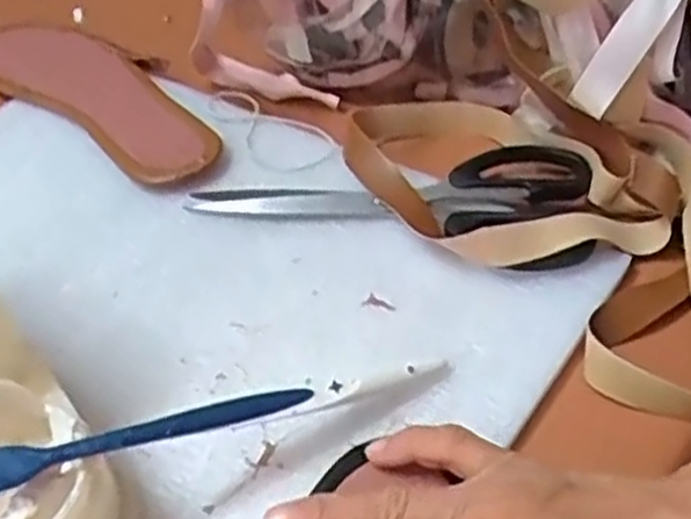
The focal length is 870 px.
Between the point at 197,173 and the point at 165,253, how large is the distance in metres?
0.05

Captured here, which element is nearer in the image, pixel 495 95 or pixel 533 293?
pixel 533 293

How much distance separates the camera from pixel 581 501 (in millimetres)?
286

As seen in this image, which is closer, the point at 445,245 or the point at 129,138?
the point at 445,245

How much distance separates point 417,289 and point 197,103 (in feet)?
0.62

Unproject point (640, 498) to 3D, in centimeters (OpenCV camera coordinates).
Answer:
(9.7, 7.9, 28.0)

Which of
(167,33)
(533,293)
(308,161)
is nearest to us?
(533,293)

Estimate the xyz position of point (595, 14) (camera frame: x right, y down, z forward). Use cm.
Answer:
(11.3, -11.0, 38.7)

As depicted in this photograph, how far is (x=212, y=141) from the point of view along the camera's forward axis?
1.577ft

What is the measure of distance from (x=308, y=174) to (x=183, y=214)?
0.221ft

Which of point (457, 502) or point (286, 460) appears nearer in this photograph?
point (457, 502)

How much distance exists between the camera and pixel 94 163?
482 mm

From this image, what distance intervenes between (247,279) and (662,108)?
0.704 ft

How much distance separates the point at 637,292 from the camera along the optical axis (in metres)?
0.39

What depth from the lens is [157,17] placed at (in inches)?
23.97

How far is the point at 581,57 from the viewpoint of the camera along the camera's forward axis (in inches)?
15.69

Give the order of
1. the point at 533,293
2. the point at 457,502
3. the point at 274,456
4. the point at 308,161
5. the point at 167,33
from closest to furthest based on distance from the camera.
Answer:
the point at 457,502 < the point at 274,456 < the point at 533,293 < the point at 308,161 < the point at 167,33

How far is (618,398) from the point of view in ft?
1.17

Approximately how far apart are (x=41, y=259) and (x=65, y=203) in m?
0.04

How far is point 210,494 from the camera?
13.29 inches

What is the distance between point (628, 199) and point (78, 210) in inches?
10.91

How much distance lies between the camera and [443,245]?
1.334ft

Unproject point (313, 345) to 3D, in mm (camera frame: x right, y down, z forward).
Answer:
(-14, 38, 387)
